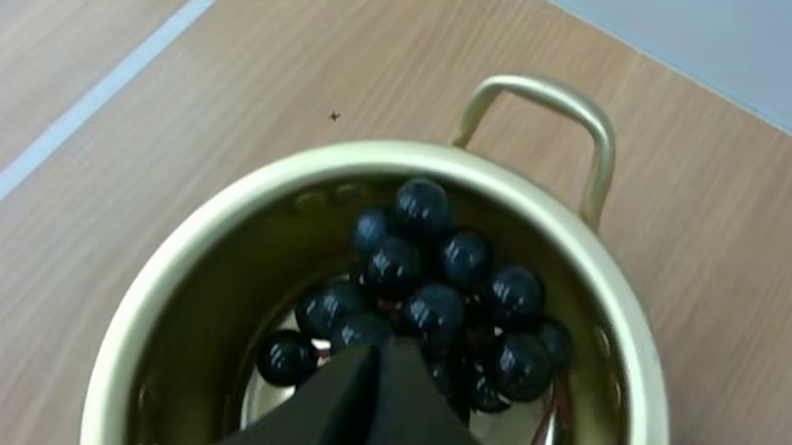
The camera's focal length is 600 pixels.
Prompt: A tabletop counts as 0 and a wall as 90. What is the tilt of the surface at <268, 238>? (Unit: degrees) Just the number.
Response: 76

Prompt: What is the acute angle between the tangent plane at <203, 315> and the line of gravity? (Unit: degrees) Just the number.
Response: 10

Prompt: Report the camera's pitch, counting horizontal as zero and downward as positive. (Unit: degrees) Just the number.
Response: 69

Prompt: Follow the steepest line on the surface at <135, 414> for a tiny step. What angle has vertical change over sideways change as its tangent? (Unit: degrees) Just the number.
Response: 80

